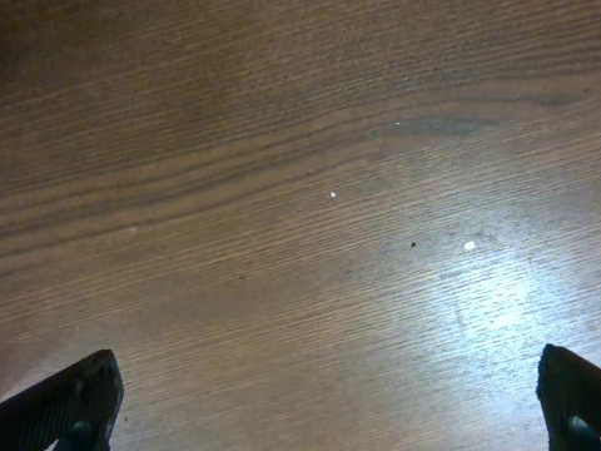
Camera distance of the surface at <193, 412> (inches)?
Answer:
9.2 inches, roughly.
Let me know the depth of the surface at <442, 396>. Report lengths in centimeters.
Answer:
The surface at <442, 396> sits about 24.1 centimeters away.
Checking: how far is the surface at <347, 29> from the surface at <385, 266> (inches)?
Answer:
Somewhere around 4.6 inches.
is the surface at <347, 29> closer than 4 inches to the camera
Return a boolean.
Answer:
False
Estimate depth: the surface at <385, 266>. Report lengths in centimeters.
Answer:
Roughly 21.5 centimeters from the viewpoint.
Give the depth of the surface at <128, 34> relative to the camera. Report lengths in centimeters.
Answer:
The surface at <128, 34> sits about 17.9 centimeters away.
